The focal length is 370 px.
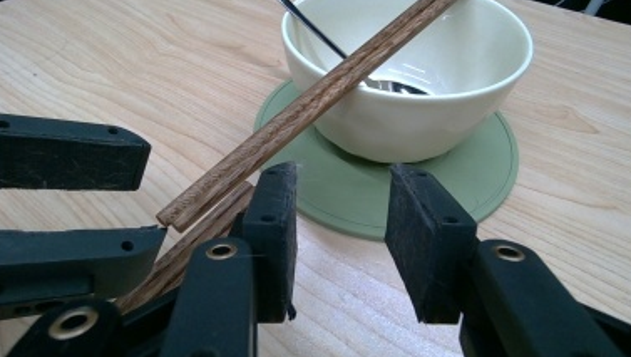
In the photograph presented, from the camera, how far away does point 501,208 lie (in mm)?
195

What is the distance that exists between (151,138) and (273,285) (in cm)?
18.9

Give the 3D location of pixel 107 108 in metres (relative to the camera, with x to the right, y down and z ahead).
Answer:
(-0.143, -0.048, 0.249)

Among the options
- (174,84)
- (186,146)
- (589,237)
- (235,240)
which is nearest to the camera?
(235,240)

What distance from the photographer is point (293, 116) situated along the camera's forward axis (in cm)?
12.2

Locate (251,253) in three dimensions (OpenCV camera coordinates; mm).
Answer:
(-12, 14, 69)

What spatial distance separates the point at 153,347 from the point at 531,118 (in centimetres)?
26.2

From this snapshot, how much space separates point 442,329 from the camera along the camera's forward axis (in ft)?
0.503

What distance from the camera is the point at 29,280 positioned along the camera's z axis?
0.273 ft

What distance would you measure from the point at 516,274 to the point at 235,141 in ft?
0.623

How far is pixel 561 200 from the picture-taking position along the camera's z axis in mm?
199

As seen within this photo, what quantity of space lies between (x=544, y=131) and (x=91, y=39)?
36.0 cm

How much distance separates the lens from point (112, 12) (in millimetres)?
342

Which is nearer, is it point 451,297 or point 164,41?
point 451,297

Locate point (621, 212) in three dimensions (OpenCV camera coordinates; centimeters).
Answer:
(16.4, 1.8, 19.4)

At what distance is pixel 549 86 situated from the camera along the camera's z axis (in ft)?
0.875

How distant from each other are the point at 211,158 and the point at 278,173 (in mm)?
136

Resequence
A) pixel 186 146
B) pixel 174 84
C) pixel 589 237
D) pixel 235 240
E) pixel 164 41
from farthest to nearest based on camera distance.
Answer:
pixel 164 41, pixel 174 84, pixel 186 146, pixel 589 237, pixel 235 240

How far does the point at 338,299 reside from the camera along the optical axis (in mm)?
162

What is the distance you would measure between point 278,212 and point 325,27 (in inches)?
6.83

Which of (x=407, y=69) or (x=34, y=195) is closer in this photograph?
(x=34, y=195)

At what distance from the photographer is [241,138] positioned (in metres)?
0.230

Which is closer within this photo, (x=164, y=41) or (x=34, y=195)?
(x=34, y=195)
